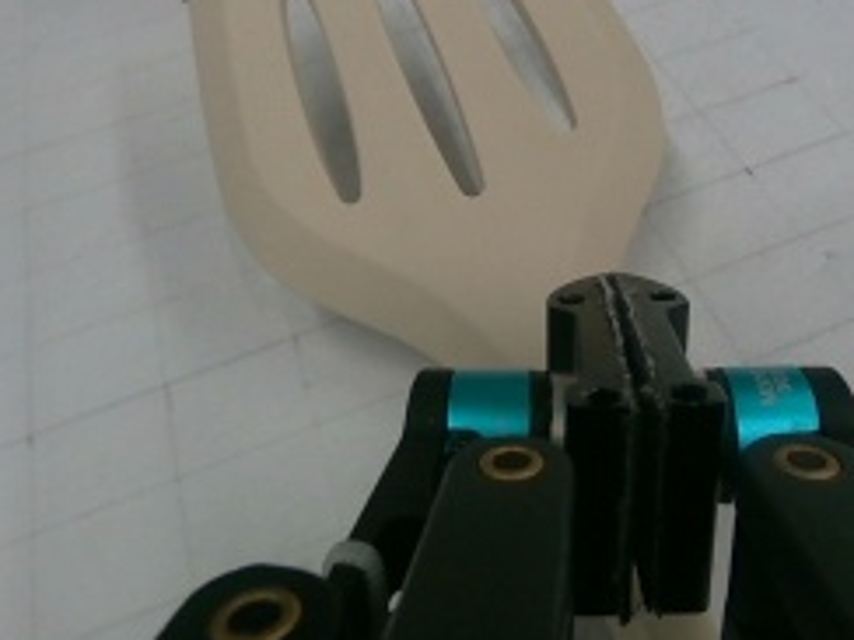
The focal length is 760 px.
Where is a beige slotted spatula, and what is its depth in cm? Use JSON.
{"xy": [435, 253], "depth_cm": 12.3}
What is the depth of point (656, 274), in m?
0.142
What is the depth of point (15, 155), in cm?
17.6
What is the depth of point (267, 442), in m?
0.129
